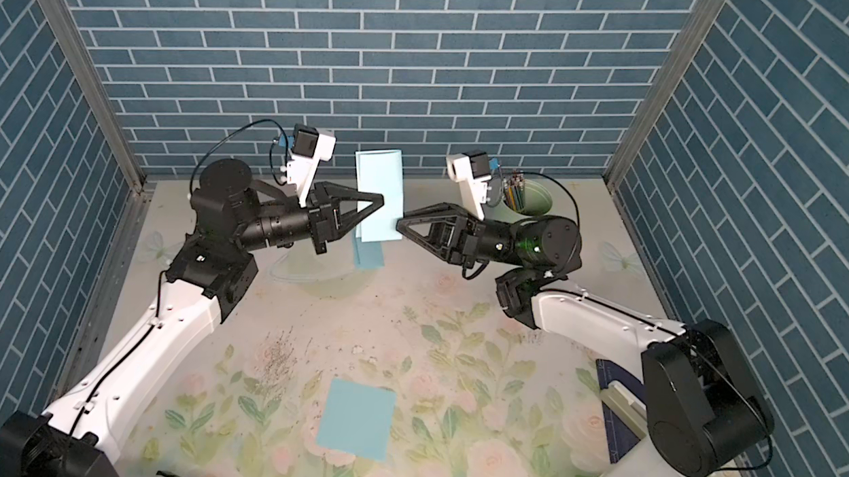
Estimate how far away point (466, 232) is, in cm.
65.9
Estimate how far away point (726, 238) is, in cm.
89.8
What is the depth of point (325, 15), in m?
0.94
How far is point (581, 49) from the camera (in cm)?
100.2
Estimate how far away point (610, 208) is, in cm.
120.2
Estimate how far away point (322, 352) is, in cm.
94.3
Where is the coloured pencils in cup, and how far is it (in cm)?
(512, 186), 98.1 cm
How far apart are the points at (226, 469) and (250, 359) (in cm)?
18.7
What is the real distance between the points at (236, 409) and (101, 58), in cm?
74.0
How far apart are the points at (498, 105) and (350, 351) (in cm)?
62.2
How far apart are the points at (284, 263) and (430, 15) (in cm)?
57.7
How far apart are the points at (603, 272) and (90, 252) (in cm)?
110.1
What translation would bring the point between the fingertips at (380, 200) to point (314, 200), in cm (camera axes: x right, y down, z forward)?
-8.1, 0.3, -5.8
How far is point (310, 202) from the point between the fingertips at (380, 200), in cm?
10.5
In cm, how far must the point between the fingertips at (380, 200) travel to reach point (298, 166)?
12.0
